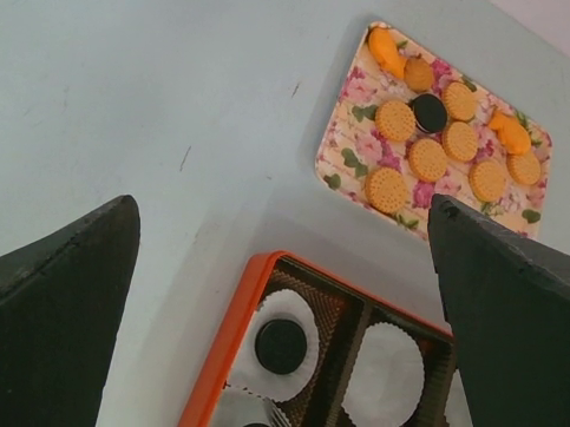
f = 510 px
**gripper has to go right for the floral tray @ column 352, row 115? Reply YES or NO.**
YES

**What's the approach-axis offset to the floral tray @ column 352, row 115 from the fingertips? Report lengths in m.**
0.294

